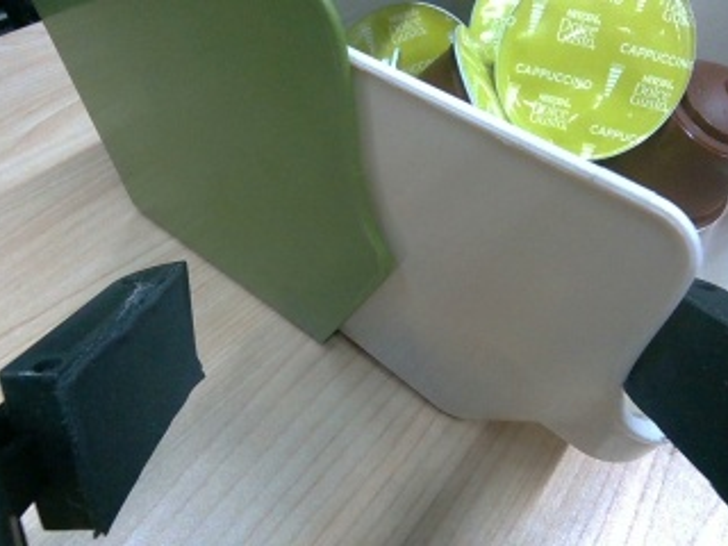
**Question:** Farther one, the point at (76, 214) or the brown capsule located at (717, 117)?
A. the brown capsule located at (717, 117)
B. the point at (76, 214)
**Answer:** B.

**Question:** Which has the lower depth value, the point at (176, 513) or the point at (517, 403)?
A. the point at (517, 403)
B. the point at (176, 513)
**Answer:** A.

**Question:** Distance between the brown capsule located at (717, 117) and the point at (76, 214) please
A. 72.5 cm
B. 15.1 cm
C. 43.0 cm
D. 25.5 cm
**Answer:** D.

